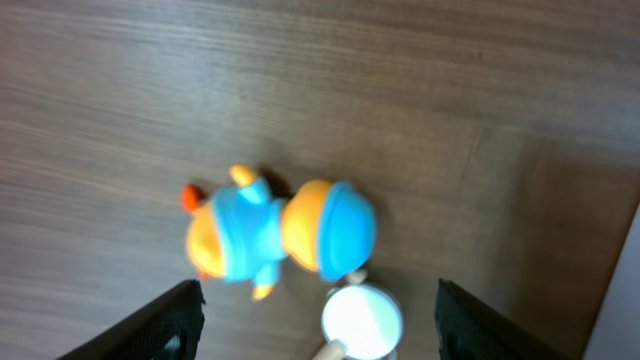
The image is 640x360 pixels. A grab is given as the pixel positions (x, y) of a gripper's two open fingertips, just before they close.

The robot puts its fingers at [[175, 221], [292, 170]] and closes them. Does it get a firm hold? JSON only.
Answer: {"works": true}

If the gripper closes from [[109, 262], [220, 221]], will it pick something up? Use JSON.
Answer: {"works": false, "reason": "finger_hits_object"}

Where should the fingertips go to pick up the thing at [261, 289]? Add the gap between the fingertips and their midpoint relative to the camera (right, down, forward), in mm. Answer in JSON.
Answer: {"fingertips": [[289, 292], [344, 163]], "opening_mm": 87, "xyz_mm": [-3, 30, 190]}

